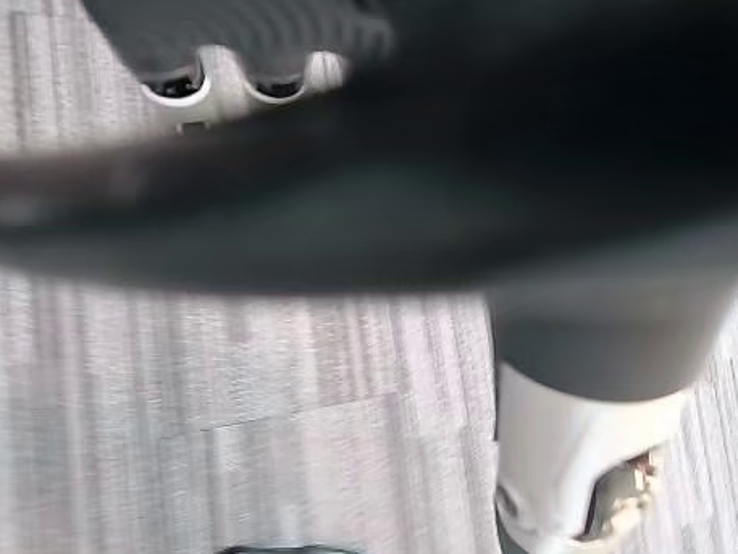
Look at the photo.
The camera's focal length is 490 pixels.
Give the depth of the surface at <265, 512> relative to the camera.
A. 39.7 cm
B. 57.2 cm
B
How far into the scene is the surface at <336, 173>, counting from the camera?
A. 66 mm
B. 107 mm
A
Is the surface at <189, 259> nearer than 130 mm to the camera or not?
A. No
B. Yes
B
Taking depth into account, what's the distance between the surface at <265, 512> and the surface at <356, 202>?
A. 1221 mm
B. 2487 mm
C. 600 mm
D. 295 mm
C
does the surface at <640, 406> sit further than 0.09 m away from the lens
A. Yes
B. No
A
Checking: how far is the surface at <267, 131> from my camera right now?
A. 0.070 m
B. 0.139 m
A
